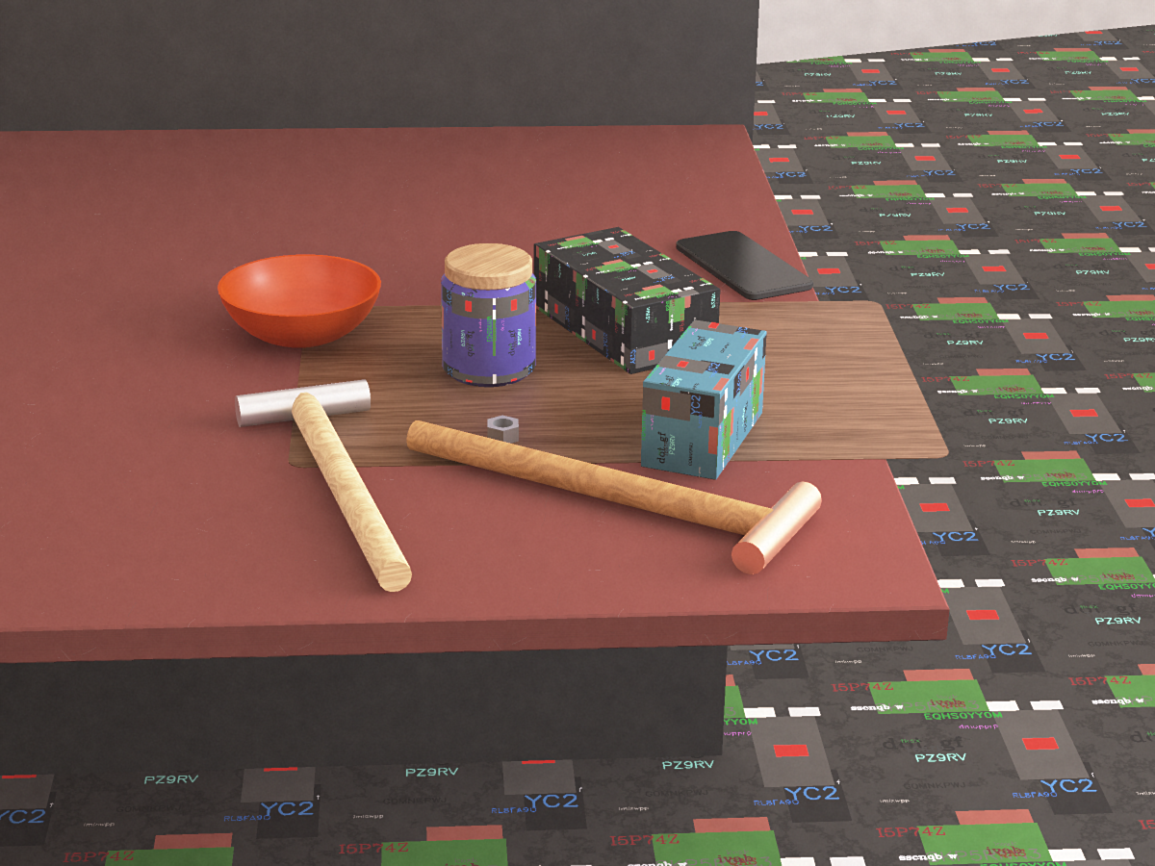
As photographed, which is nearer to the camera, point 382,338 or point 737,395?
point 737,395

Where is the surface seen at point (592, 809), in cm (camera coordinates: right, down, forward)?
(1.9, 48.3, 288.4)

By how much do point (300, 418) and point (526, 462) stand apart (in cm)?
20.2

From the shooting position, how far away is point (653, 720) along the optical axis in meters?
2.966

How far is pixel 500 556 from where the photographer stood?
1685 millimetres

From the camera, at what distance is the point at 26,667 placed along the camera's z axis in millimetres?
2865

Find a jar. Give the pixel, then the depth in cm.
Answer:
[488,315], 191.5 cm

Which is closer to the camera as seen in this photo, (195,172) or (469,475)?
(469,475)

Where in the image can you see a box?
(703, 399)

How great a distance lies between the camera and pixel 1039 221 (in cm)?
481.9

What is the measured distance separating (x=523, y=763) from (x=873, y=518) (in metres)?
1.317

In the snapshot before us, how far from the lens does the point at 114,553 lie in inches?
66.18

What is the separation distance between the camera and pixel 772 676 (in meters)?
3.174

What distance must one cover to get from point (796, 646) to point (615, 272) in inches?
52.70

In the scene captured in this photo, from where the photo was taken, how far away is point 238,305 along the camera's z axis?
2.048 meters

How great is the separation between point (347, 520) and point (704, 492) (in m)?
0.273

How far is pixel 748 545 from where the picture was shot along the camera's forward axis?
1654mm

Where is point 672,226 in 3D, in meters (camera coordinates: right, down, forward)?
(0.097, -0.212, 2.310)

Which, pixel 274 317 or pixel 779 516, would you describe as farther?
pixel 274 317
